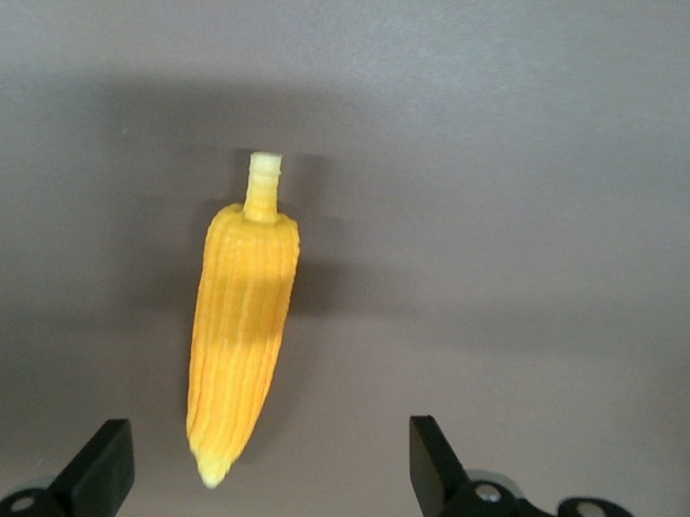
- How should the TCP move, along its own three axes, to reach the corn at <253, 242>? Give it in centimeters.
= left 1.2 / up 5.6 / forward 6.9
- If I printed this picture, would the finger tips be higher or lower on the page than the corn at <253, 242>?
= Lower.
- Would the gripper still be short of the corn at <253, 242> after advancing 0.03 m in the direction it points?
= Yes.
